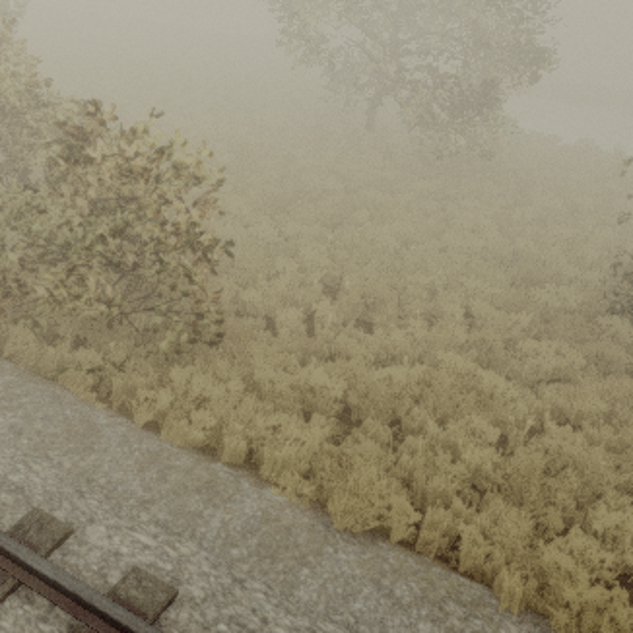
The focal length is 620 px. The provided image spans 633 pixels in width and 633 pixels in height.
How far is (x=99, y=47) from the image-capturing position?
1335 inches

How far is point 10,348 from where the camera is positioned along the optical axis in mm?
7791

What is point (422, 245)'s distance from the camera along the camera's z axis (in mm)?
13207

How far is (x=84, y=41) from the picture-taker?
3453 cm

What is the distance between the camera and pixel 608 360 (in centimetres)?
992

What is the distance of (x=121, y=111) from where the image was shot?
63.3 ft

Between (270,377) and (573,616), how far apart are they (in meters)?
3.93

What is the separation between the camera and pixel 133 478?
20.0 feet

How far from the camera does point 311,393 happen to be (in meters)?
8.44

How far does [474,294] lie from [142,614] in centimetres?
871

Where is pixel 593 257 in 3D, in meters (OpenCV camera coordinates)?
(6.04, -1.41, 13.99)

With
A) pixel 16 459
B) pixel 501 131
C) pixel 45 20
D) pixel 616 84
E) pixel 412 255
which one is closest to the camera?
pixel 16 459

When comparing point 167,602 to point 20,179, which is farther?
point 20,179

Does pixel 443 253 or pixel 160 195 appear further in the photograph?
pixel 443 253

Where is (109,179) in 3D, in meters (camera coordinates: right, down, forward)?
(-2.33, -1.56, 6.70)

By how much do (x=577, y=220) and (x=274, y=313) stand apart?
988 centimetres

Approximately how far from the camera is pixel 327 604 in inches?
211

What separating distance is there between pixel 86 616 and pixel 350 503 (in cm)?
249

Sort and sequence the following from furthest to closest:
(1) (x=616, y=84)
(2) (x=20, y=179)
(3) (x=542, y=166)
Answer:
(1) (x=616, y=84) → (3) (x=542, y=166) → (2) (x=20, y=179)

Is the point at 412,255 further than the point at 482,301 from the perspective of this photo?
Yes

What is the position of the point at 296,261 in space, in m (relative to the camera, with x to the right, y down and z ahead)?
(-0.42, -1.14, 11.99)

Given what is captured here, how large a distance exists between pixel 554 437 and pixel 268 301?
14.8 ft
